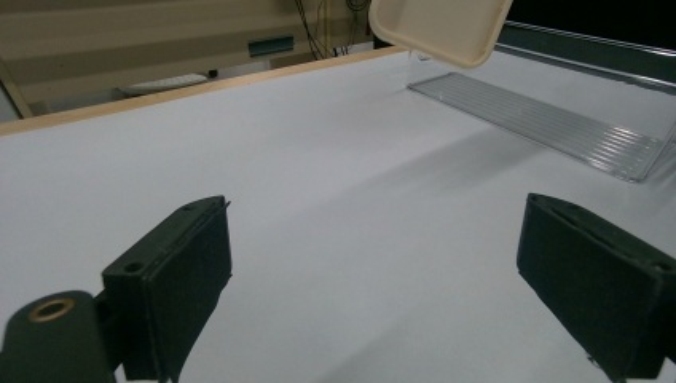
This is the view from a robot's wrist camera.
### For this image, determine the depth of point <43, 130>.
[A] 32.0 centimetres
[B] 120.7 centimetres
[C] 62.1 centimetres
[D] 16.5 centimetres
[A] 32.0 centimetres

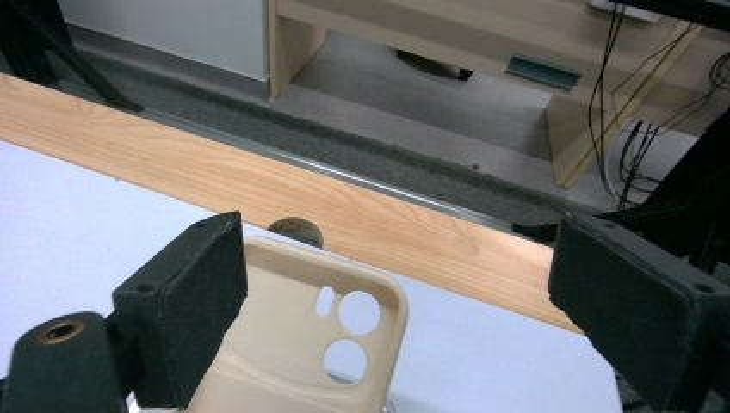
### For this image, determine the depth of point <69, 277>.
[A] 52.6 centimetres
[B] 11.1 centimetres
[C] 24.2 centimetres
[C] 24.2 centimetres

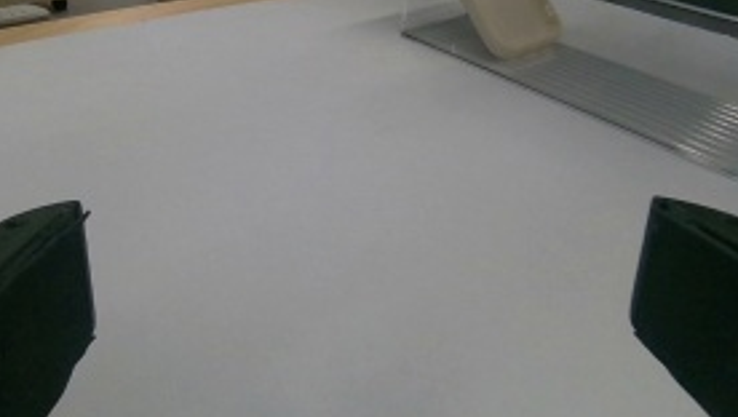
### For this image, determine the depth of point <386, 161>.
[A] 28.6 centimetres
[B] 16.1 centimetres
[A] 28.6 centimetres

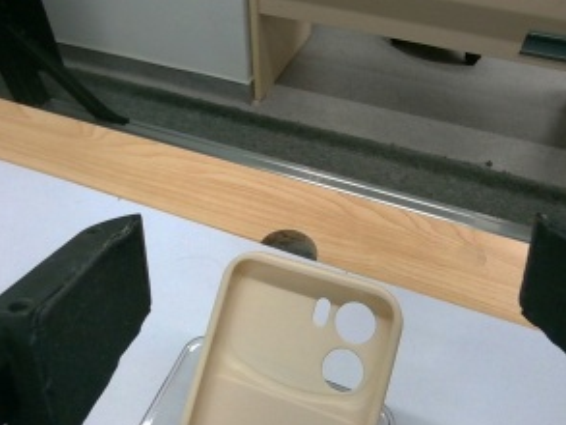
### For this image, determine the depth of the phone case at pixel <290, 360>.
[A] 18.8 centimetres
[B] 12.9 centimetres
[A] 18.8 centimetres

